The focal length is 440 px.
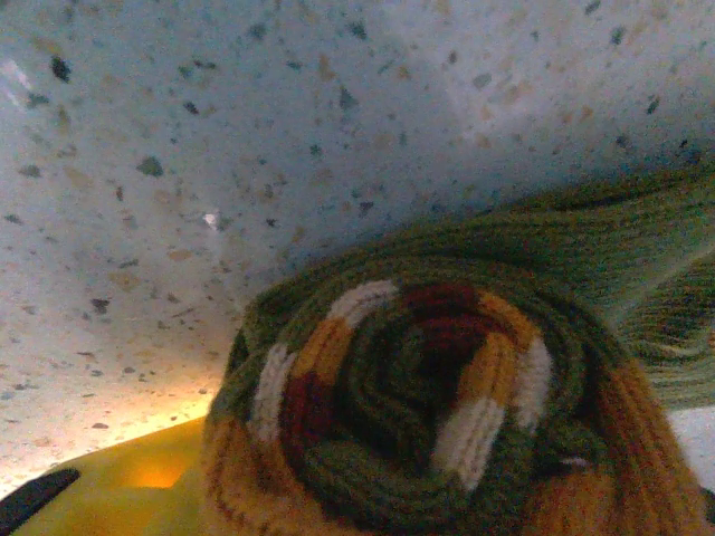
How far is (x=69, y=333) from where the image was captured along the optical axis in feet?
0.221

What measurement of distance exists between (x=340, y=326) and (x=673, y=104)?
5.7 centimetres

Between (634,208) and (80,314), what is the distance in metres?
0.084

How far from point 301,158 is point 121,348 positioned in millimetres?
46

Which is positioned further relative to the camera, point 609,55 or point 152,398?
point 152,398

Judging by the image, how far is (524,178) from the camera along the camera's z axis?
0.065 metres

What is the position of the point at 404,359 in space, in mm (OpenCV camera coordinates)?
(7, 14, 65)

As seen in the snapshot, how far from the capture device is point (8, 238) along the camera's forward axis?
0.054 m

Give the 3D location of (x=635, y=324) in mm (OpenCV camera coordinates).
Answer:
(56, 11, 87)

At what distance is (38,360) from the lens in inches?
2.75

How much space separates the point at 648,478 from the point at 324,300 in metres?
0.047

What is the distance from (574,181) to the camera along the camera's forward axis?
68mm

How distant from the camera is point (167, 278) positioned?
64 mm

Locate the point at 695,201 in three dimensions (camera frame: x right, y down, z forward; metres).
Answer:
(0.050, -0.010, 0.064)

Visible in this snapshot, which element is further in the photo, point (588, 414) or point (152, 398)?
point (152, 398)

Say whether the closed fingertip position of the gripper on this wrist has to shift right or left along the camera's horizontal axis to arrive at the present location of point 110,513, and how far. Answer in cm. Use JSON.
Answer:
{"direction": "left", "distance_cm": 3.4}

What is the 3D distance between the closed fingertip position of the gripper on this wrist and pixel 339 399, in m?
0.036

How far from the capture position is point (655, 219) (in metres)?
0.064

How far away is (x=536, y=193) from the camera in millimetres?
68

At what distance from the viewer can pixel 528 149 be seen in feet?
0.202

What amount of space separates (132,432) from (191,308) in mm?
40

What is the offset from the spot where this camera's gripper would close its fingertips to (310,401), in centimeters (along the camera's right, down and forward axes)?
(-0.8, -1.6, -3.5)

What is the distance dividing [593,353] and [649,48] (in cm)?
4.1
